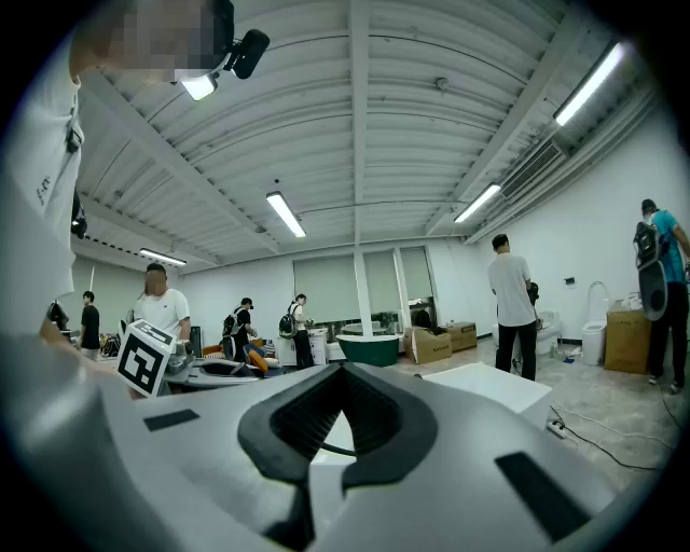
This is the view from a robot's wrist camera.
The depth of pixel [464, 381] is one hundred two centimetres.
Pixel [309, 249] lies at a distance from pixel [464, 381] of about three hundred forty-eight centimetres.
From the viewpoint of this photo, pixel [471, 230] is three hundred thirty-nine centimetres away.
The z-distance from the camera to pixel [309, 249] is three hundred sixty centimetres.
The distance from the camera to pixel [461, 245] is three hundred sixty centimetres.
